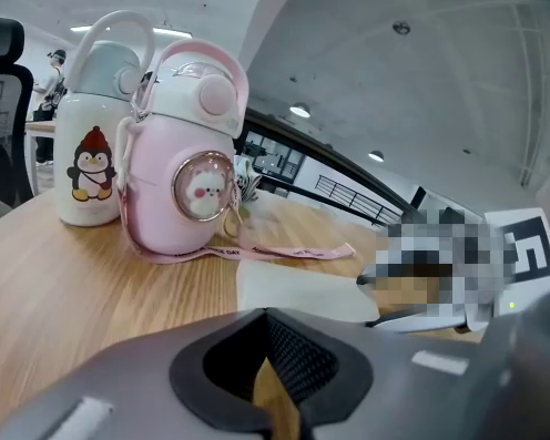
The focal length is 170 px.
> Point (271, 285) further away than point (396, 185)?
Nope.
> Point (257, 119) further away than point (258, 264)?
Yep.
> Point (283, 161) further away than point (109, 254)?
Yep.
> Compute the norm of the vector from point (258, 264) to point (257, 119). Roughly is fine.
That's roughly 60cm.
> What depth does the camera see point (397, 94) at? Roughly is fine.
Roughly 283cm.
> how far between point (397, 94) and point (396, 185)
Roughly is fine.
Roughly 338cm.
